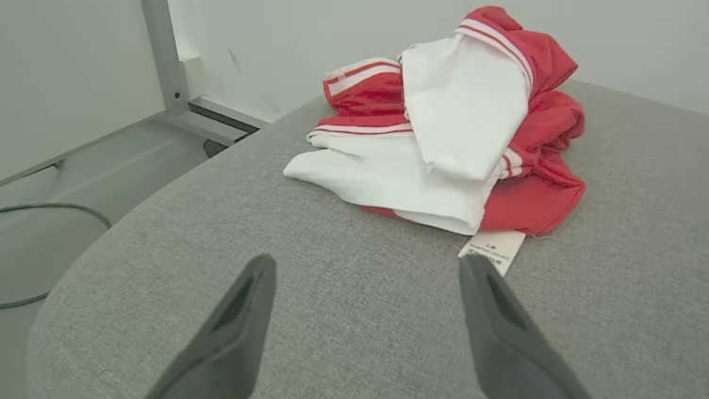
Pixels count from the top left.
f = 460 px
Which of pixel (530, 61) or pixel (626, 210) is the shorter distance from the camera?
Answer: Pixel (626, 210)
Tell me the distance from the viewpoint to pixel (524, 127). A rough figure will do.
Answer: 28 cm
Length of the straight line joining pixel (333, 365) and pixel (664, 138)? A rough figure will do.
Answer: 32 cm
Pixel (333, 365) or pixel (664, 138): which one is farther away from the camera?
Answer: Pixel (664, 138)
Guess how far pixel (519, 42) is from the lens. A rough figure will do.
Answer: 32 cm
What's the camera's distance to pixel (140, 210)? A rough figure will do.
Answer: 30 cm
